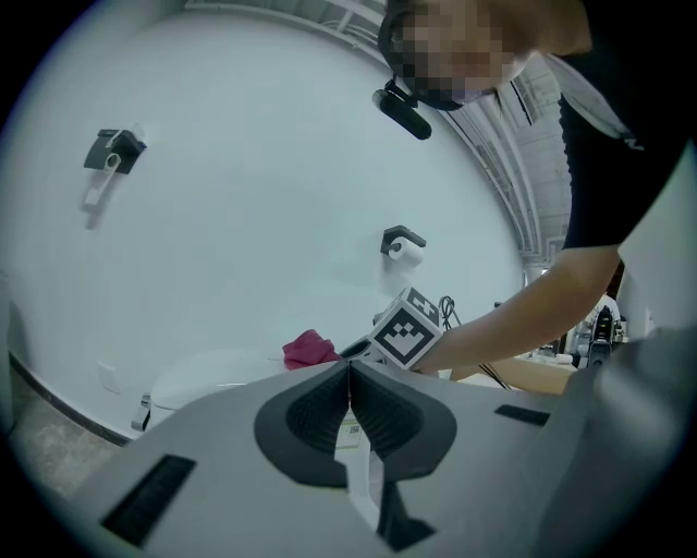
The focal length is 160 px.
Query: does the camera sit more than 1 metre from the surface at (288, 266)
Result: nope
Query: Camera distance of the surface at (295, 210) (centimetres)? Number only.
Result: 48.9
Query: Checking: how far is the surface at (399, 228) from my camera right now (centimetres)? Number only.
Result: 58.2
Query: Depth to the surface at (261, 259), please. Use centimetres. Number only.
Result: 44.5
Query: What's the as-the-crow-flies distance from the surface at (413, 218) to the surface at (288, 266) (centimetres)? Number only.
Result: 62.4
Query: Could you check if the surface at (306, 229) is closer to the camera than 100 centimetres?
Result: yep
